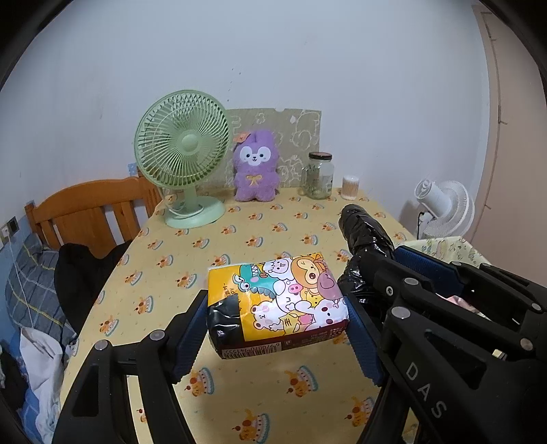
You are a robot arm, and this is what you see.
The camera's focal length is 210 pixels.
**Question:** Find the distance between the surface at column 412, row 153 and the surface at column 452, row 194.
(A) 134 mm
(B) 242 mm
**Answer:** (B)

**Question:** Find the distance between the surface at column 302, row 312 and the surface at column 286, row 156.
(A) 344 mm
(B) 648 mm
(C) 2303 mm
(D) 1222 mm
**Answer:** (B)

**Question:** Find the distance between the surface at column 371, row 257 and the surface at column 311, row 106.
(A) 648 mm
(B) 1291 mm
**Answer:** (A)

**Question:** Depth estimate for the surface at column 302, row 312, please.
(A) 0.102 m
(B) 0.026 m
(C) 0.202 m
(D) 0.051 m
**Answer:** (A)

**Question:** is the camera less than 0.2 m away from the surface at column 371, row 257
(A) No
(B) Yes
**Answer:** (B)

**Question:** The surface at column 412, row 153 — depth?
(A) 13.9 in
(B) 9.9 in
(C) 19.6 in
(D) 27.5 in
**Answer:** (D)

